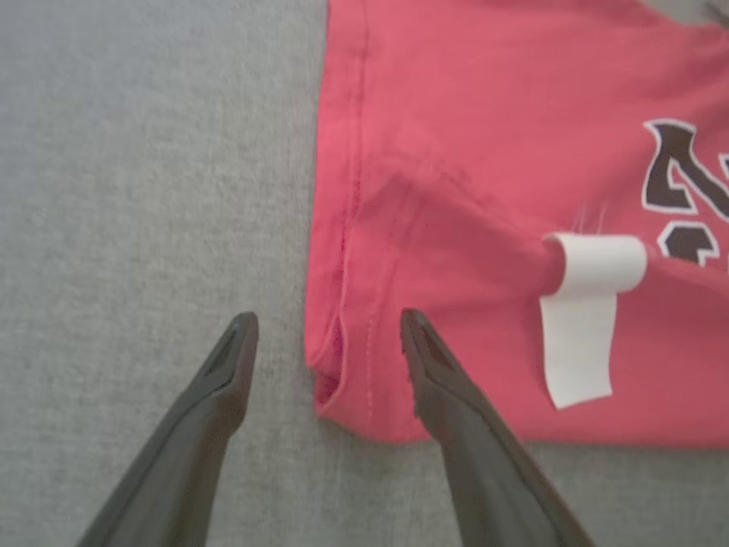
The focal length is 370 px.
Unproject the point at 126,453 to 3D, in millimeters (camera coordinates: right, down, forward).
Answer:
(-68, 51, 96)

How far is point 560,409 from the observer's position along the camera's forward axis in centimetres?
12.3

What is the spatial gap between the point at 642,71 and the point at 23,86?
0.277 m

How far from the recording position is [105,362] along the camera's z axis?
0.332ft

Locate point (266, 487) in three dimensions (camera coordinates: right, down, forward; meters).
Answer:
(-0.029, 0.064, 0.106)

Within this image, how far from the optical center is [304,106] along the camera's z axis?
147mm

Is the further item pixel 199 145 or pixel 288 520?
pixel 199 145

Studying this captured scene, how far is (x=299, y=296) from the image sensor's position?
0.398ft

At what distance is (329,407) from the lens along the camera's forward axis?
108 millimetres

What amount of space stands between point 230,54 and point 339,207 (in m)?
0.084

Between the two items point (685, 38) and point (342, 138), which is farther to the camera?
point (685, 38)

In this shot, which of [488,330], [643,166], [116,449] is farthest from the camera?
[643,166]

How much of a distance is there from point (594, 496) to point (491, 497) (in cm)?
10.0

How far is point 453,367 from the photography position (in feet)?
0.277

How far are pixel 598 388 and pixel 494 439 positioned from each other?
0.079m

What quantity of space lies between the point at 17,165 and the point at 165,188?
51mm

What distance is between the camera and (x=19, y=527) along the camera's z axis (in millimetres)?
84

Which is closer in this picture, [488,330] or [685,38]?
[488,330]

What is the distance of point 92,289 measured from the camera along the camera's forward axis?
10.6cm

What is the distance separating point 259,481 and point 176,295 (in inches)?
2.46

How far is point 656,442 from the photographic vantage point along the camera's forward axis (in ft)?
0.431

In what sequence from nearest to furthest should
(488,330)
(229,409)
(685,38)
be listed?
(229,409)
(488,330)
(685,38)

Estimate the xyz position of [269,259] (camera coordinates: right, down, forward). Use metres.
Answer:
(-0.032, -0.005, 0.122)
